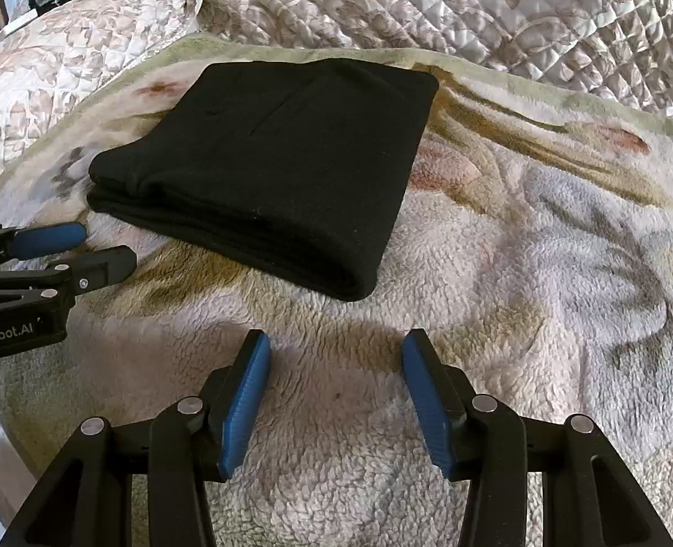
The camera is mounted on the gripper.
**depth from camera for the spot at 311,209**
12.4 centimeters

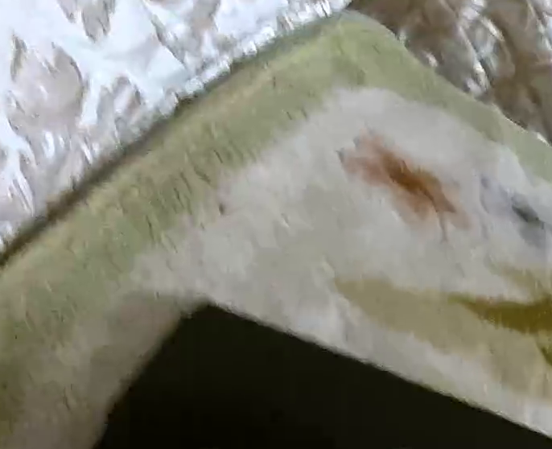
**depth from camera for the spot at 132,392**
12.7 centimeters

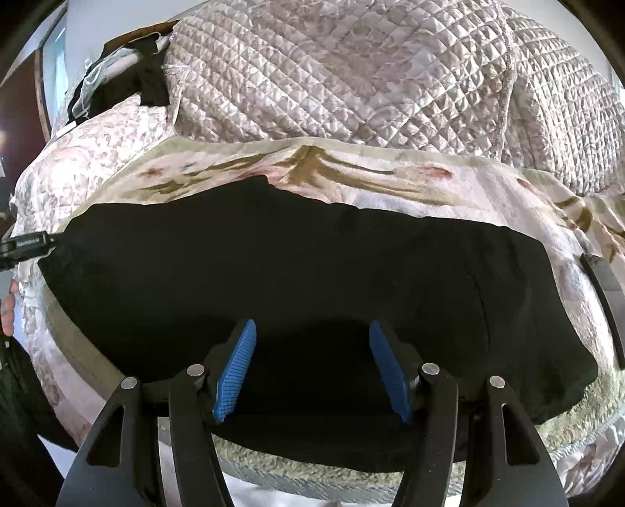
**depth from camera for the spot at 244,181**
25.5 centimeters

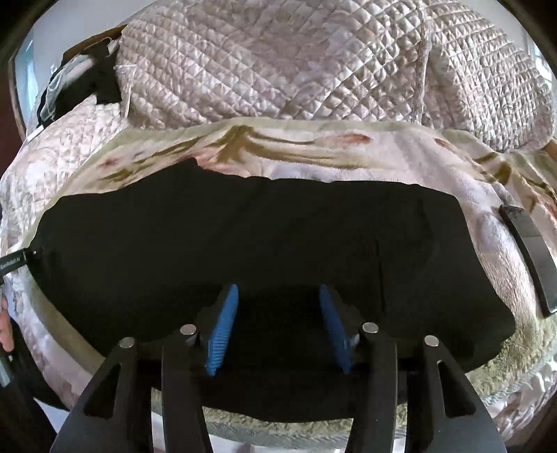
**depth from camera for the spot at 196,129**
42.2 centimeters

